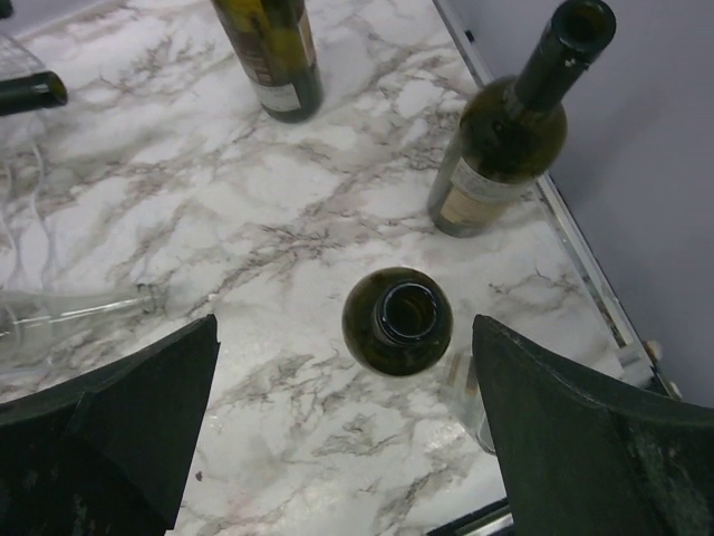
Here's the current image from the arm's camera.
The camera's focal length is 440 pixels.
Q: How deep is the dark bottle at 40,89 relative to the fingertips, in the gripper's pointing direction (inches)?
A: 10.7 in.
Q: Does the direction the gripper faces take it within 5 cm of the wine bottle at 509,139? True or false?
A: False.
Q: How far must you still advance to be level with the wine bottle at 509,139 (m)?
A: 0.165 m.
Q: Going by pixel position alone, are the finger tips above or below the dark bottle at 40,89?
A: Below.
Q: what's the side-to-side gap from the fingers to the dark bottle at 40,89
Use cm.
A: 26.3 cm to the left.
